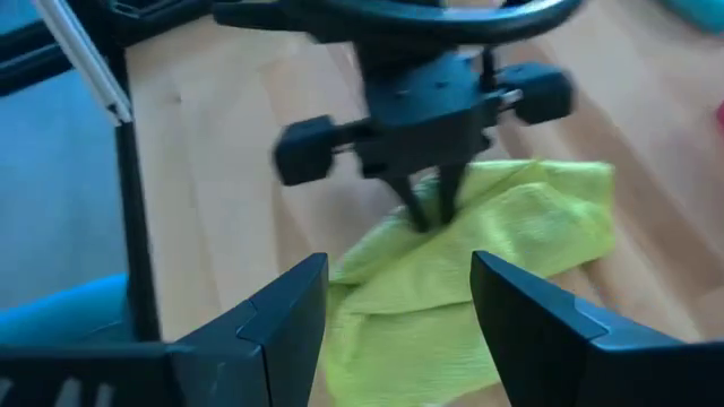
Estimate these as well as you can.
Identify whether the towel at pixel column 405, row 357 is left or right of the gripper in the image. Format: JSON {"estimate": "right"}
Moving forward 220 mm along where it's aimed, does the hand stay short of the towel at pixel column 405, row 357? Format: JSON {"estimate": false}
